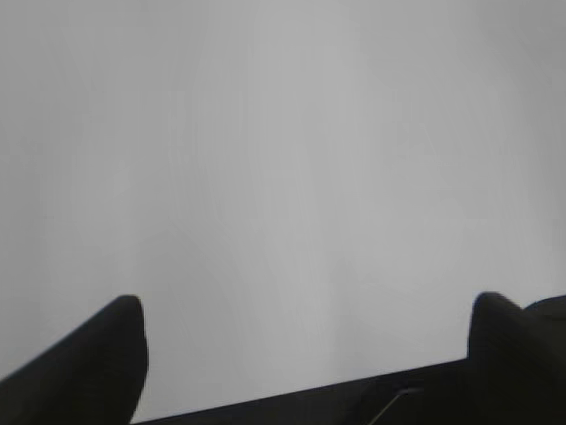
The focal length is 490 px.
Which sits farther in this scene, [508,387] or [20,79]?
[20,79]

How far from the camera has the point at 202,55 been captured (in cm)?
34.4

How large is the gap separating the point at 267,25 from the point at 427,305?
0.719 ft

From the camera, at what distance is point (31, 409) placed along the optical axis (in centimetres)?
7.7

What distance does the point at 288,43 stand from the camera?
343 millimetres

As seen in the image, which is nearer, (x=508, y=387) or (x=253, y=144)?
(x=508, y=387)

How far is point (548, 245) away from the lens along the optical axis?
29.8cm

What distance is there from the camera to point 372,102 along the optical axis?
0.328 metres

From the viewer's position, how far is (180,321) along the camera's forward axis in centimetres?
29.9

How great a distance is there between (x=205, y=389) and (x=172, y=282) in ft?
0.212

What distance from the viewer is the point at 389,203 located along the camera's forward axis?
0.310 metres

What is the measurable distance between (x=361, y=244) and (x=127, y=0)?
0.245 meters

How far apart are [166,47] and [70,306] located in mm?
184

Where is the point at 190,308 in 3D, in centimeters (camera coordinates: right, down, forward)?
(-5.5, 5.7, 30.1)

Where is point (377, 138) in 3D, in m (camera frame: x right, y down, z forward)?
(0.062, -0.049, 0.321)

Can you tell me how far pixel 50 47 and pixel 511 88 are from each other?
1.052 ft

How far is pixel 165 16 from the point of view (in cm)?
35.4

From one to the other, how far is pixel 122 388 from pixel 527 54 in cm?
33.0

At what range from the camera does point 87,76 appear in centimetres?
34.4

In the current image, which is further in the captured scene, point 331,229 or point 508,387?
point 331,229

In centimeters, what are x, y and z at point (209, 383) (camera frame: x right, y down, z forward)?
(-4.2, 9.7, 29.0)
